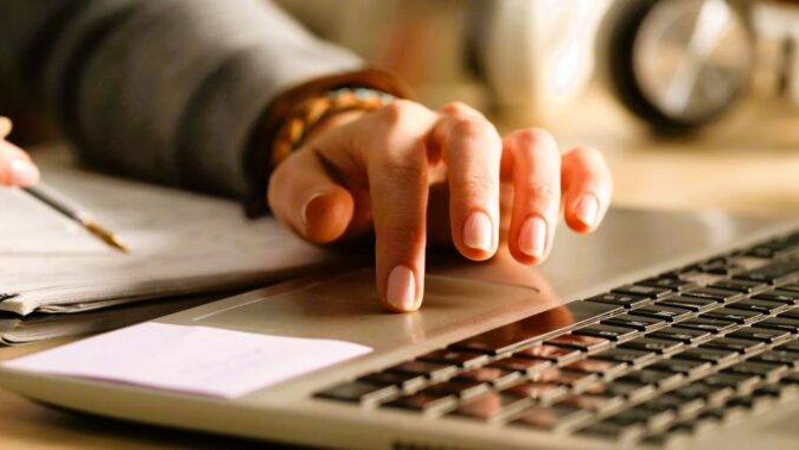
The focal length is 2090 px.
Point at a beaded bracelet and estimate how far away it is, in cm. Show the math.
Location: (320, 114)
Edges: (269, 151), (376, 89)
Apparent span = √((376 − 269)² + (151 − 89)²) = 124 px
Real span ≈ 4.3 cm
Depth = focal length × real span / apparent span = 2090 × 4.3 / 124 = 72.5 cm
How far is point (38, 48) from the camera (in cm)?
89.0
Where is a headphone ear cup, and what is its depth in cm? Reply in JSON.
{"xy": [640, 8], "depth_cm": 96.2}
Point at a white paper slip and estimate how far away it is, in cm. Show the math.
Location: (190, 357)
Edges: (0, 365), (368, 350)
Apparent span = √((368 − 0)² + (365 − 350)²) = 368 px
Real span ≈ 8.8 cm
Depth = focal length × real span / apparent span = 2090 × 8.8 / 368 = 50.0 cm
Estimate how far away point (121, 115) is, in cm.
83.2
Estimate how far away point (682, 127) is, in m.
0.978
